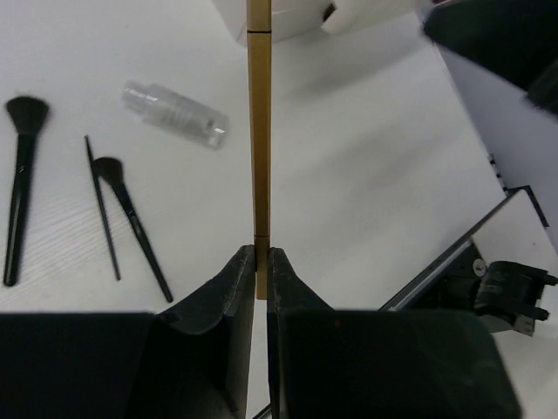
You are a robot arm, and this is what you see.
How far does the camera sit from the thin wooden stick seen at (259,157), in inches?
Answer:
4.5 in
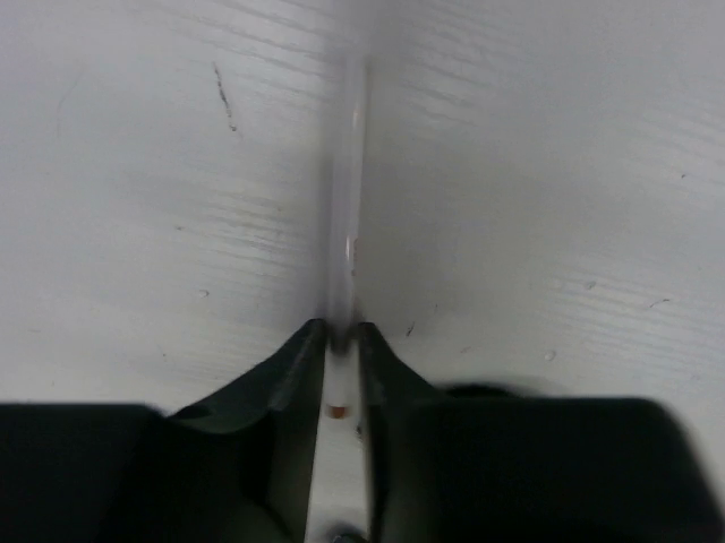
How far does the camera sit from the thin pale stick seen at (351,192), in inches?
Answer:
5.0 in
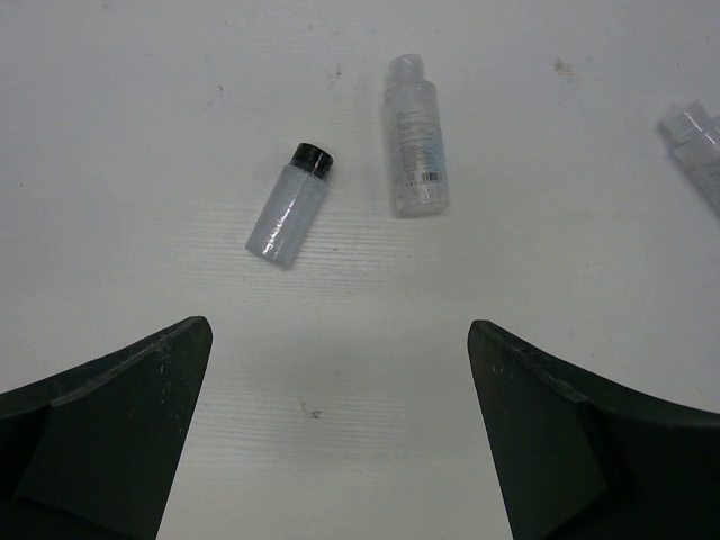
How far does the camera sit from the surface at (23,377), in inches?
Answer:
12.7 in
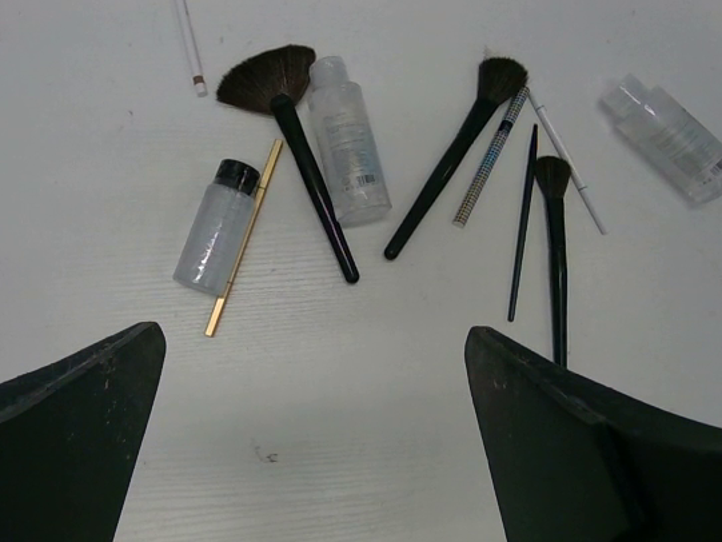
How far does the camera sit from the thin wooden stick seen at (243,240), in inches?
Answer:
14.5 in
